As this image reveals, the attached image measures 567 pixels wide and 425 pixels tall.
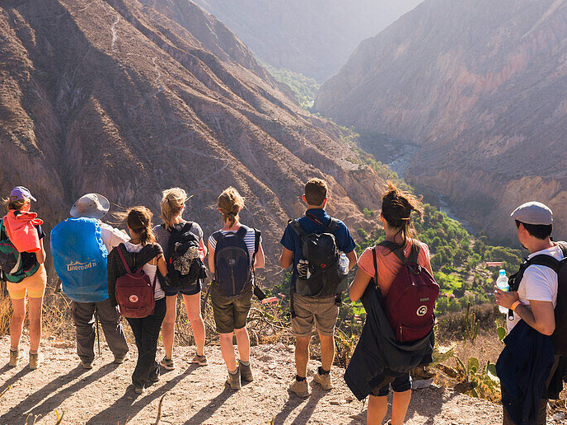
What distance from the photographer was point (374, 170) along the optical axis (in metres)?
31.5

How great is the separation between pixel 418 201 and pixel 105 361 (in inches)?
158

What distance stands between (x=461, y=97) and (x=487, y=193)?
55.6 ft

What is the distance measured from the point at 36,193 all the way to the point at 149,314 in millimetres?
16065

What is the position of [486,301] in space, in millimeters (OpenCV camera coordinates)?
(8581, 3740, 19457)

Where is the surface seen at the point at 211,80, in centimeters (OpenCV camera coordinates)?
(-416, -771, 2666)

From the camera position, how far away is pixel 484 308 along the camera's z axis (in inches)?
652

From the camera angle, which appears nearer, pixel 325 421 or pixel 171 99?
pixel 325 421

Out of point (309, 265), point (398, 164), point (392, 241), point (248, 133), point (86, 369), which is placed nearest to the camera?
point (392, 241)

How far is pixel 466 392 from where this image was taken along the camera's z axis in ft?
16.0

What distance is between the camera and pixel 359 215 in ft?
73.1

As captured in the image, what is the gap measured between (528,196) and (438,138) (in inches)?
674

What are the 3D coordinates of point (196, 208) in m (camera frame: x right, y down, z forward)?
(-3.41, -0.18, 18.51)

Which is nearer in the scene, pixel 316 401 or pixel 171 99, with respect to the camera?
pixel 316 401

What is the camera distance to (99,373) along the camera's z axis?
5.08 m

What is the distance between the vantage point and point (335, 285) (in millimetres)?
3960

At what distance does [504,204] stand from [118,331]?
30.3m

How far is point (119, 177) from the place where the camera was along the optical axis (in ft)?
61.1

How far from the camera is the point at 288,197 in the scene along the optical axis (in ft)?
69.0

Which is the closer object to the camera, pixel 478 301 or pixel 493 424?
pixel 493 424

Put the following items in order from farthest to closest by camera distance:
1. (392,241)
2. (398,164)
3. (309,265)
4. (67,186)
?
(398,164)
(67,186)
(309,265)
(392,241)

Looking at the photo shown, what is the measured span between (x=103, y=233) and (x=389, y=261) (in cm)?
281

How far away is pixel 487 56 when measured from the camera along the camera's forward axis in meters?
46.2
